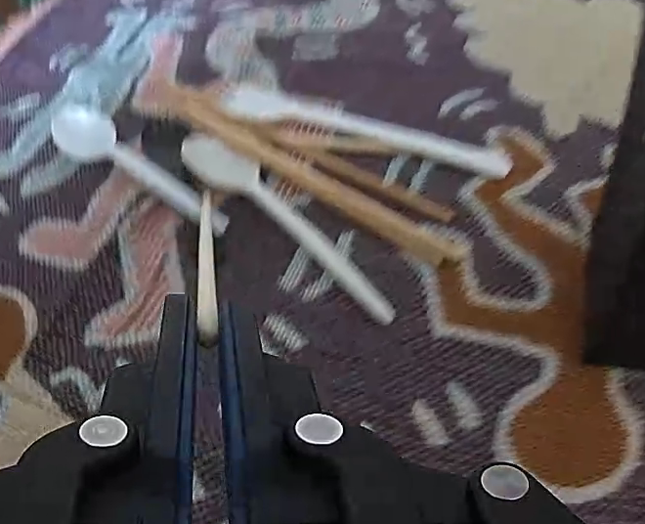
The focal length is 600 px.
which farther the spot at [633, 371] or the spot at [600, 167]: the spot at [600, 167]
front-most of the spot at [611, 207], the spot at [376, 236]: the spot at [611, 207]
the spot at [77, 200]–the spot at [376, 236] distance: 0.166 metres
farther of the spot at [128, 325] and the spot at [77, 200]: the spot at [77, 200]
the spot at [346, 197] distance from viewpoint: 0.291 metres
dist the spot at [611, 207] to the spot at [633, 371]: 0.066 metres
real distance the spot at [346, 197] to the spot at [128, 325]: 0.118 metres
